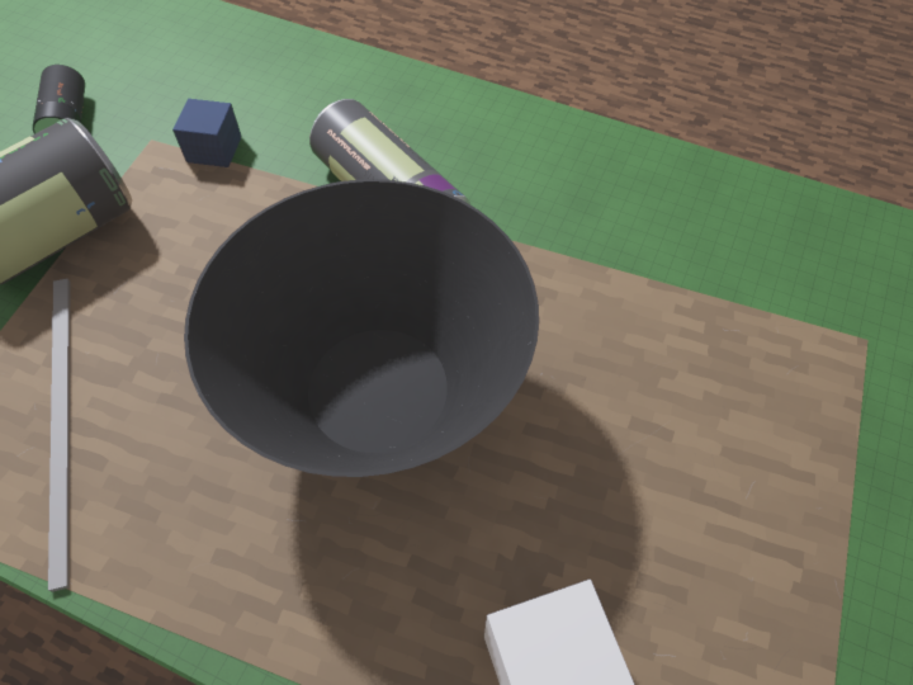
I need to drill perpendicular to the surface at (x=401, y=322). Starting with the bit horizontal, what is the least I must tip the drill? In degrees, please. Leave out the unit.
31
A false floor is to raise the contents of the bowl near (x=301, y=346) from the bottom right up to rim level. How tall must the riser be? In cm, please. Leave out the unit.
9
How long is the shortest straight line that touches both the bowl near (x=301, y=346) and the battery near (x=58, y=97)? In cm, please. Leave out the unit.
25
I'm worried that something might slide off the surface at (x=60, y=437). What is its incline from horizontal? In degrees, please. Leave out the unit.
3
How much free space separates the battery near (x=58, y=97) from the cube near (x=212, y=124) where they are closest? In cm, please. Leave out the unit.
9
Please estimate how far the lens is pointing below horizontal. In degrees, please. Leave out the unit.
59
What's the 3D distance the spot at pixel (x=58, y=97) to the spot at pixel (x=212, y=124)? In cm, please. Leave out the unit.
13
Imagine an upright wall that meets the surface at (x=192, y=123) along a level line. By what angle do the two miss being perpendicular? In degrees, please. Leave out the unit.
0
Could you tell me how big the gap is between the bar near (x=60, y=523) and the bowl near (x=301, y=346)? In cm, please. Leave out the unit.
13
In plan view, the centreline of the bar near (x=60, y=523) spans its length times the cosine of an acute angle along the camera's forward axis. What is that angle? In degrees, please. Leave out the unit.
14
